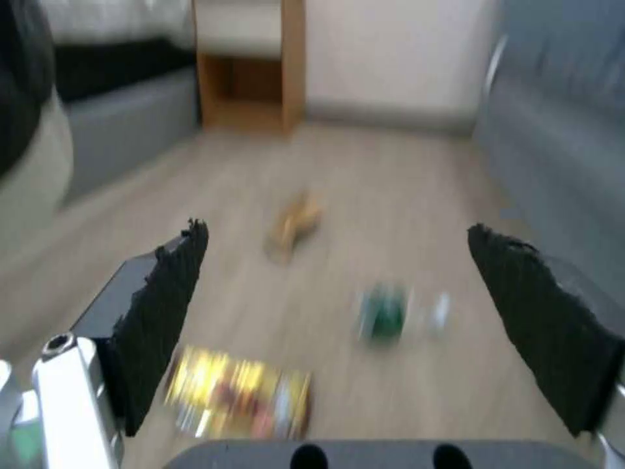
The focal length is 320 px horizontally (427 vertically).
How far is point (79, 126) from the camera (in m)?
0.876
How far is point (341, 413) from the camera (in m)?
0.448
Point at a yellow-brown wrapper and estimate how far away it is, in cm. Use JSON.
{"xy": [237, 398], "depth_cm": 45.1}
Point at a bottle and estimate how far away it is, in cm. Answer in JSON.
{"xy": [386, 312], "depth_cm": 51.2}
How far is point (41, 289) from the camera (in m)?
0.628
